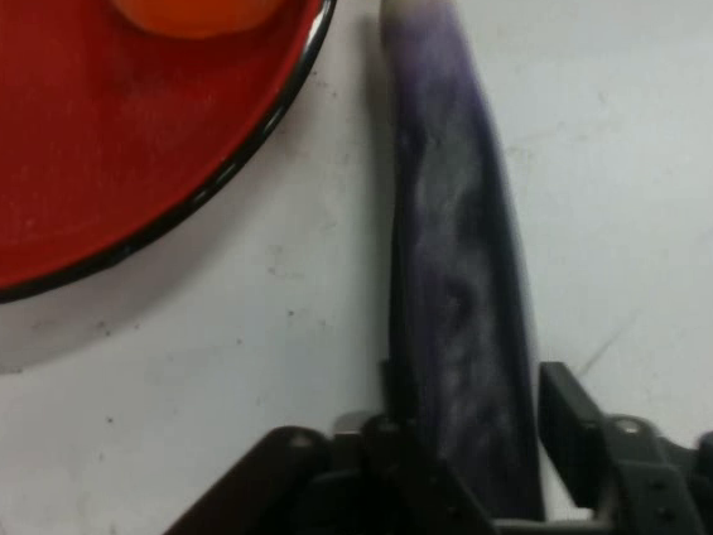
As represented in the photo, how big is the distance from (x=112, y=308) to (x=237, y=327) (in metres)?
0.042

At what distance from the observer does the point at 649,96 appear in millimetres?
246

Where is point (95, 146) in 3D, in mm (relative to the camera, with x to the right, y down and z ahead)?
(-89, -41, 260)

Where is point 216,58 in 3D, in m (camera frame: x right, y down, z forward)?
(-0.048, -0.072, 0.264)

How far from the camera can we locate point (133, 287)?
0.249 meters

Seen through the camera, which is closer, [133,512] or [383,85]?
[133,512]

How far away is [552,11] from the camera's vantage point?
256 mm

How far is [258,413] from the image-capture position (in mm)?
234

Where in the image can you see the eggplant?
(454, 213)

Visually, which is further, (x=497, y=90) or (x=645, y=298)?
(x=497, y=90)

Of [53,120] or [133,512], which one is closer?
[133,512]

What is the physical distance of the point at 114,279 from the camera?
0.822 ft

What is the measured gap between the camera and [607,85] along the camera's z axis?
0.248m

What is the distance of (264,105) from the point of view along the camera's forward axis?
224 mm

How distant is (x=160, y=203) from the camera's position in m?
0.217

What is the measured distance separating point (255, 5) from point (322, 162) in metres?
0.054

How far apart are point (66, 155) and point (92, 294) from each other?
50 mm

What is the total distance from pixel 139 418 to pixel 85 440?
0.059 feet
